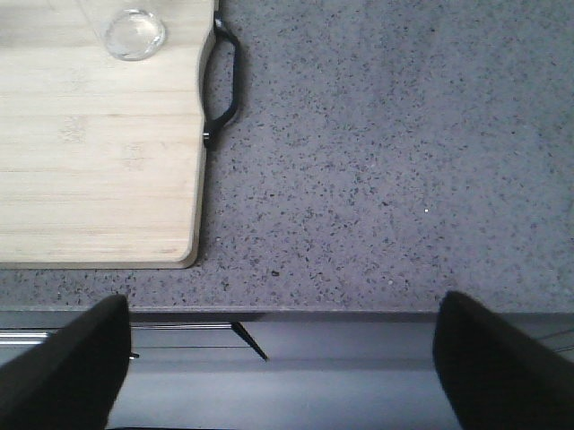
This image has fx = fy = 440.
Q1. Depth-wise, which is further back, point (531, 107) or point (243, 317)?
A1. Point (531, 107)

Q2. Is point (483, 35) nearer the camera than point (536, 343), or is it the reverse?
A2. Point (536, 343)

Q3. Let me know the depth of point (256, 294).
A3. 25.7 centimetres

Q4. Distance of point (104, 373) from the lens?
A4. 8.9 centimetres

